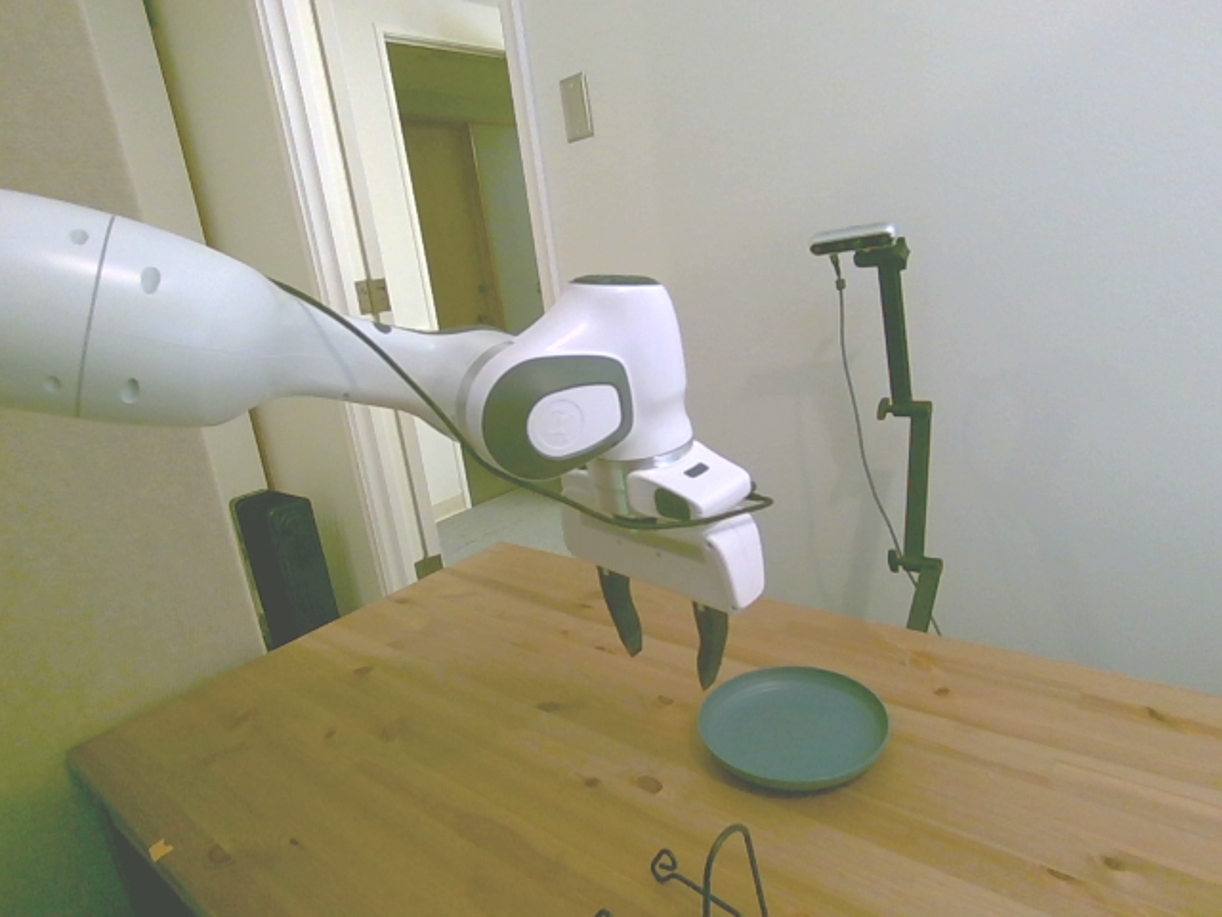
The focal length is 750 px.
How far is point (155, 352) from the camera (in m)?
0.368
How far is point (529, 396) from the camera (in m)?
0.485
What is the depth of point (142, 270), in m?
0.364
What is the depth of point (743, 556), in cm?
55.9
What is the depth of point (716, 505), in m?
0.543
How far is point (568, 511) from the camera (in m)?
0.672
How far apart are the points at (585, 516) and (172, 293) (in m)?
0.375
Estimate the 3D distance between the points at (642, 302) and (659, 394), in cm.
6.7
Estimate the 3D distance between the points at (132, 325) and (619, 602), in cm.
44.5
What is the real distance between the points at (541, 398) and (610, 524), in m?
0.187
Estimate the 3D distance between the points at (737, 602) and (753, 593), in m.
0.017
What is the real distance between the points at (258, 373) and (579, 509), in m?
0.313
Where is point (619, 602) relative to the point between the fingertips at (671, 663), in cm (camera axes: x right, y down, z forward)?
-4.7, -5.5, 0.1
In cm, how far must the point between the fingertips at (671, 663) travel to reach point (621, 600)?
7.3
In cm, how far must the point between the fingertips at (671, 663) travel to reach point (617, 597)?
7.8
